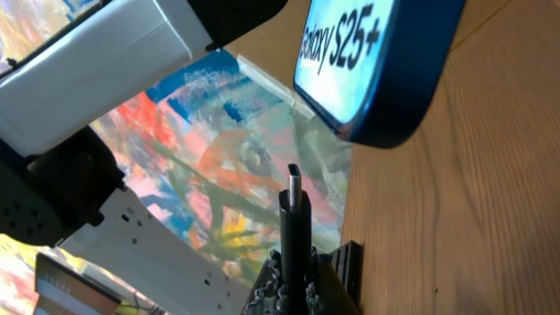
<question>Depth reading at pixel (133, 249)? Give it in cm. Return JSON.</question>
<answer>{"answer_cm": 33.8}</answer>
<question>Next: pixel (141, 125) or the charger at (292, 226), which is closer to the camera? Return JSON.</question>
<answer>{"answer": "charger at (292, 226)"}</answer>
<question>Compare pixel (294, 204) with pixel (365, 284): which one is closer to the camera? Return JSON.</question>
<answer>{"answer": "pixel (294, 204)"}</answer>
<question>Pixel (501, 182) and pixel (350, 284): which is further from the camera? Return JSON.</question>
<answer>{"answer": "pixel (350, 284)"}</answer>
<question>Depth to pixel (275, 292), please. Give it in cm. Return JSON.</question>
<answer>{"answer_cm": 7.9}</answer>
